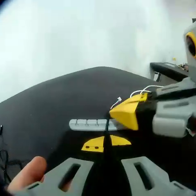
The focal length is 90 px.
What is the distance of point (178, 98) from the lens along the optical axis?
0.206 feet

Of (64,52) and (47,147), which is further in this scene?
(64,52)

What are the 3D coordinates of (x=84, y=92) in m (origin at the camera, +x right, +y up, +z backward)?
(-0.038, 0.014, -0.244)

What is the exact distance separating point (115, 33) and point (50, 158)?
0.640 metres

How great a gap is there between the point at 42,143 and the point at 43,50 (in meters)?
0.379

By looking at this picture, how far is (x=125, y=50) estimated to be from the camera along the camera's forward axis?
1.822 ft

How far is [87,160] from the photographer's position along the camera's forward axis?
0.058m

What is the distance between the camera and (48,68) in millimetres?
349

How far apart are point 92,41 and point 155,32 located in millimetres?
897

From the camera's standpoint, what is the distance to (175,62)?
1064mm

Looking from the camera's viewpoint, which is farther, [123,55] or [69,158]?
[123,55]

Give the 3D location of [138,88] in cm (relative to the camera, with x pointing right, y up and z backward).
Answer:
(12.6, 2.9, -25.2)

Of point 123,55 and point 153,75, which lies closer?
point 123,55

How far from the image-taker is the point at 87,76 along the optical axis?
363 millimetres

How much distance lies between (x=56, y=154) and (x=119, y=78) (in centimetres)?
31.5

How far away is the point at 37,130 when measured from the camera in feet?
0.427

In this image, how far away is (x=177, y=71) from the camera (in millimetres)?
656
